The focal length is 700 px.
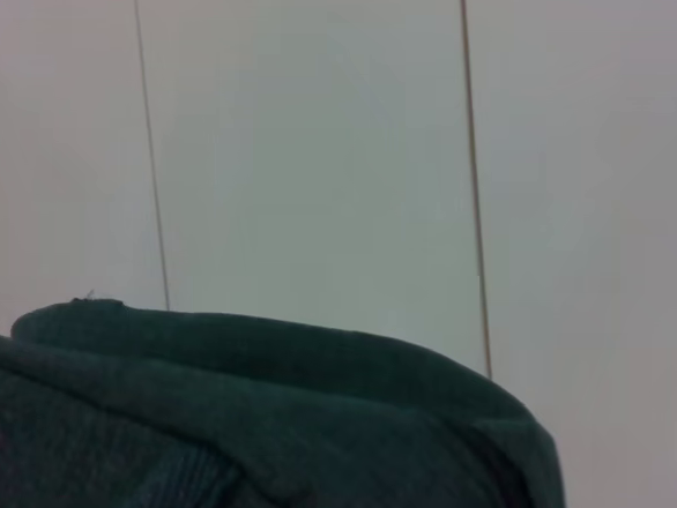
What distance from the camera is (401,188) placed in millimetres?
509

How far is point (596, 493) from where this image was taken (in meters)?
0.441

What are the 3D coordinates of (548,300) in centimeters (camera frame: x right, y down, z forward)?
(13.3, 3.0, 44.5)

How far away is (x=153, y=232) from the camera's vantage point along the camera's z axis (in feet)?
2.375

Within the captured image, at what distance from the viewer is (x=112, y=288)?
78.9 centimetres

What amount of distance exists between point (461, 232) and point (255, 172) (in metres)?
0.210

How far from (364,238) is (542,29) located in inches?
7.65

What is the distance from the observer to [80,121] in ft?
2.610

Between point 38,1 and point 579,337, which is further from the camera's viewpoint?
point 38,1

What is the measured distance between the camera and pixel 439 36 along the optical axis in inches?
18.75

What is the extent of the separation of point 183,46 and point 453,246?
0.340 meters

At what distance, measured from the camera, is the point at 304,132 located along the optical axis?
1.857 ft

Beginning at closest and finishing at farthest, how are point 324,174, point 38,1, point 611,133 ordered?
point 611,133
point 324,174
point 38,1

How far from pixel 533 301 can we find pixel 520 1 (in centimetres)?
18.8

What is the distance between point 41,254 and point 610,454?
0.721 metres

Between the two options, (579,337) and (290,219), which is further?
(290,219)

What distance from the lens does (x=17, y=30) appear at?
86.8 centimetres

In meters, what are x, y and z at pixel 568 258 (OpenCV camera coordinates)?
(0.142, 0.003, 0.433)

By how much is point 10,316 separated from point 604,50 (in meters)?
0.847

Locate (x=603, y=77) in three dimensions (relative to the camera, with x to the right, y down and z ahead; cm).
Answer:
(15.3, -10.2, 40.9)

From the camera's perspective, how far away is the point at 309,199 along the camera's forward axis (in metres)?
0.570

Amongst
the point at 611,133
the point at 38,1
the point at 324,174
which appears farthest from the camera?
the point at 38,1
